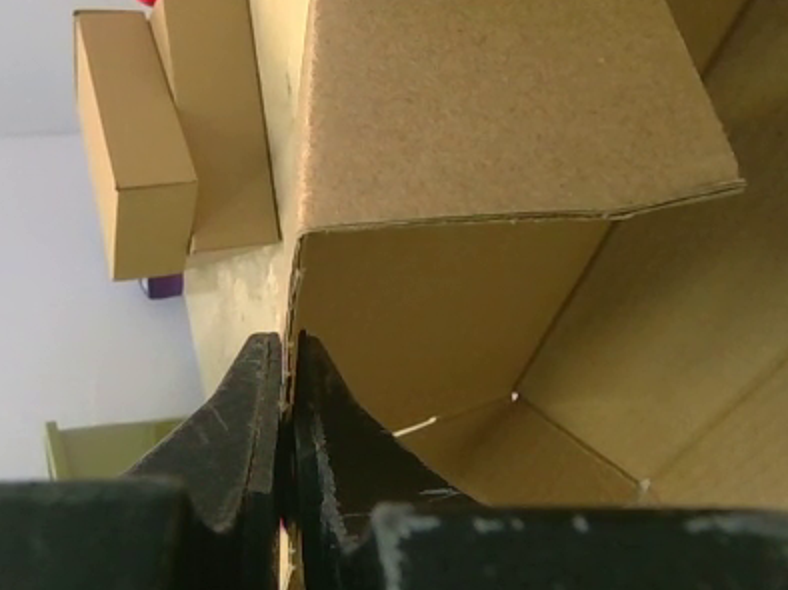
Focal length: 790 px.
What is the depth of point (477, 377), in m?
0.235
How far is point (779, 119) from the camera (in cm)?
17.5
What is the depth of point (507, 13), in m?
0.116
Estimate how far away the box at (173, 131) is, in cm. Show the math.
Actual size ≈ 17.7 cm
Opposite edges: (156, 5), (191, 254)
Size in pixels = sqrt((191 - 156)^2 + (254 - 5)^2) = 251 px
Depth = focal length * actual size / size in pixels = 790 * 17.7 / 251 = 55.7 cm
